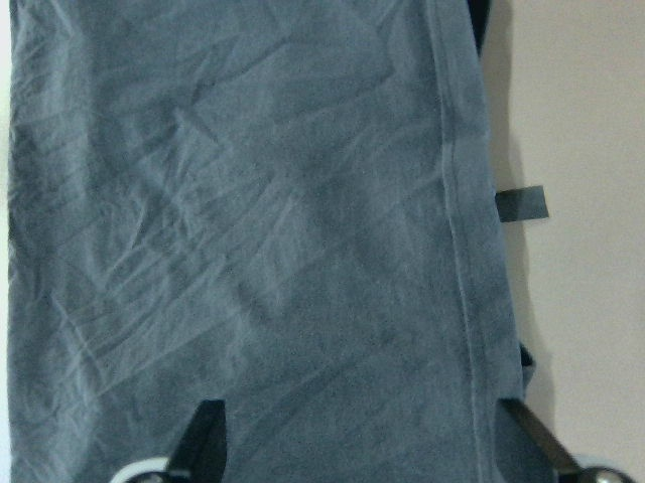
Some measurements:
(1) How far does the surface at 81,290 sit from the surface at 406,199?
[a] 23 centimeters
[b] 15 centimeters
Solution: a
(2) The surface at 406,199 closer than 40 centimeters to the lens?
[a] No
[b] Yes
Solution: b
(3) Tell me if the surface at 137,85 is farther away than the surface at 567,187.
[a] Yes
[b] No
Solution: a
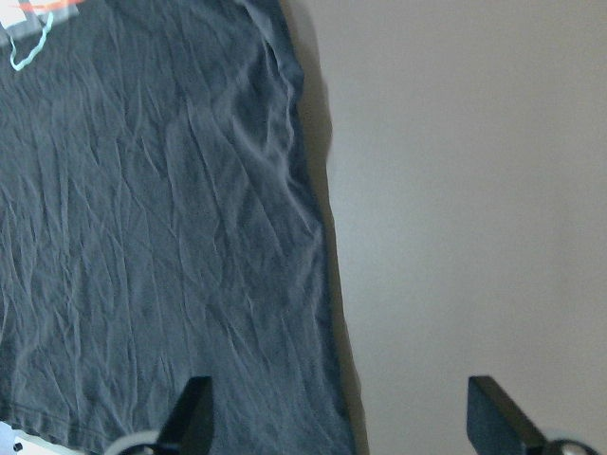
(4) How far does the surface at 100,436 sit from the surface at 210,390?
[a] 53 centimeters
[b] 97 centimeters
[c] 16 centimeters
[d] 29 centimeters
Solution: d
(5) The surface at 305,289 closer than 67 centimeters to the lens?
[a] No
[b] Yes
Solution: b
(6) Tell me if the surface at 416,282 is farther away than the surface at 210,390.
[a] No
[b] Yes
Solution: b
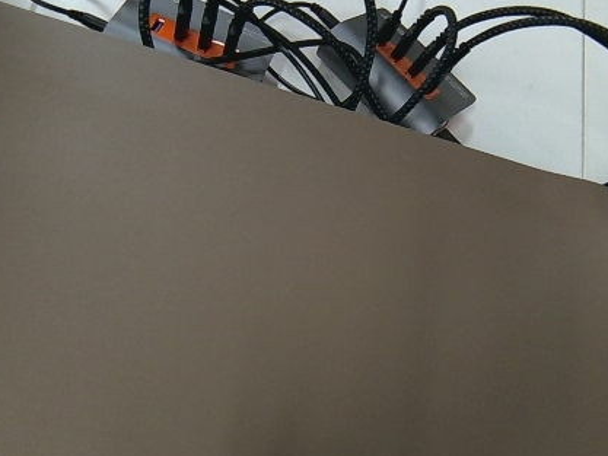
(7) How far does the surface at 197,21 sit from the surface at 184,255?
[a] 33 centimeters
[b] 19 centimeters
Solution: b
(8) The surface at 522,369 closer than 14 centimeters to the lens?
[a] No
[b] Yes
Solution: a
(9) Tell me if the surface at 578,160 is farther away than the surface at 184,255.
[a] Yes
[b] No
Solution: a
